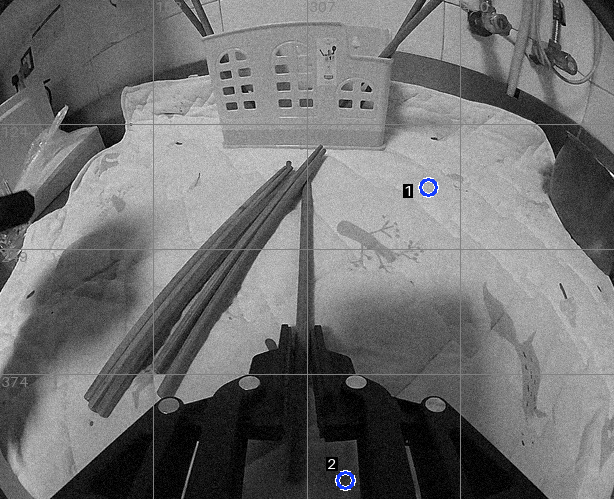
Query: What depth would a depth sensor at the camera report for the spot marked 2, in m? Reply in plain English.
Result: It's about 0.07 m away.
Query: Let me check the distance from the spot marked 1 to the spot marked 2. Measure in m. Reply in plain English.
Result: 0.23 m
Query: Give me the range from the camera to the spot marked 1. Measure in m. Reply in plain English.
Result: Somewhere near 0.22 m.
